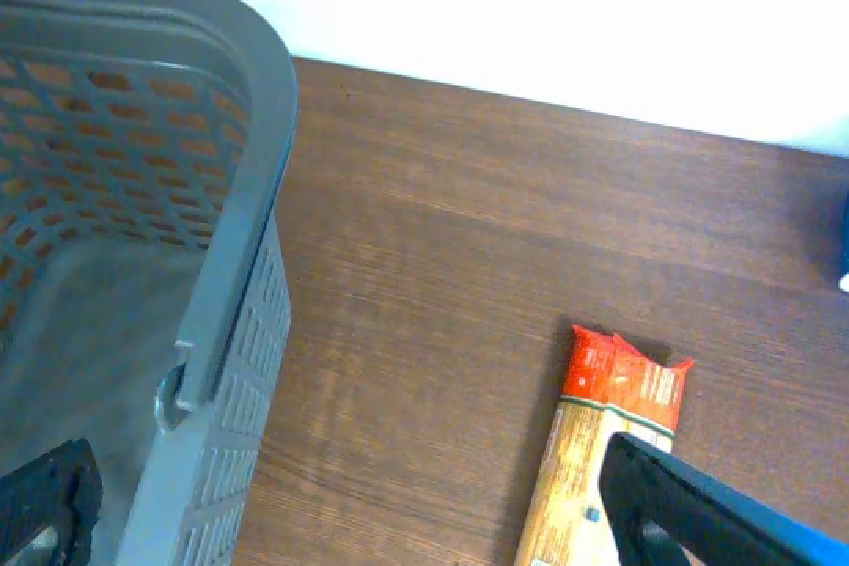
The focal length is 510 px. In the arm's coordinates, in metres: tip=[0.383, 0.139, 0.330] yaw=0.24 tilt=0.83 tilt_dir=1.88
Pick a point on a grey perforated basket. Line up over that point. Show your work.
Grey perforated basket: pixel (71, 126)
Where the gripper would land: (383, 480)
Gap right in the picture ~ -0.189 m
Gap up in the picture ~ 0.202 m
Picture right, in the arm's axes = (cos(yaw), sin(yaw)) = (cos(0.24), sin(0.24)) = (0.971, 0.238)
Picture up, in the arm's axes = (-sin(yaw), cos(yaw)) = (-0.238, 0.971)
Move = gap right * picture right + gap up * picture up = -0.189 * (0.971, 0.238) + 0.202 * (-0.238, 0.971) = (-0.232, 0.151) m
Goal = tip + move = (0.383, 0.139) + (-0.232, 0.151) = (0.151, 0.290) m
Length of the move = sqrt((-0.232)**2 + 0.151**2) = 0.277 m
Lined up before moving (within 0.02 m)? 0.277 >= 0.02, so no
